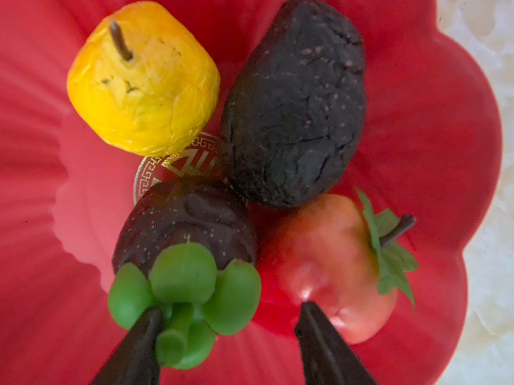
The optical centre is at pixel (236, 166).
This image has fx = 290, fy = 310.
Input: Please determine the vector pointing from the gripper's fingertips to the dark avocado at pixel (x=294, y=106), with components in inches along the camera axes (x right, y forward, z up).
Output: (0.8, 0.2, 2.6)
